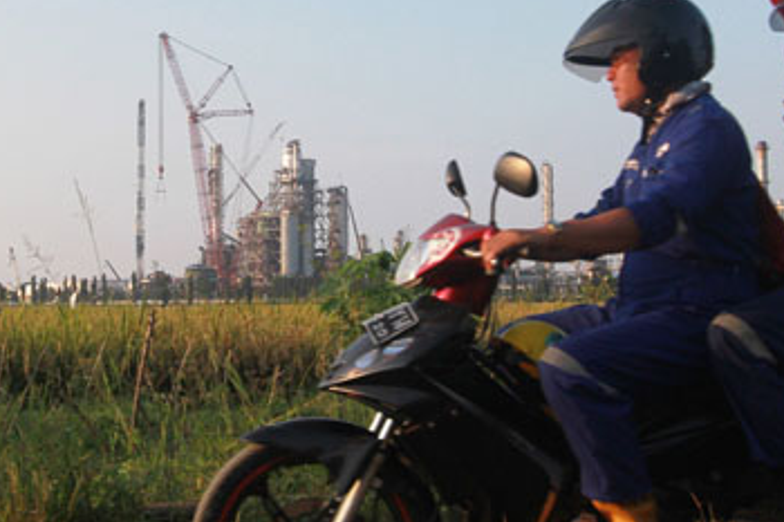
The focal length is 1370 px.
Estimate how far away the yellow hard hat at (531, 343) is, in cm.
463.3
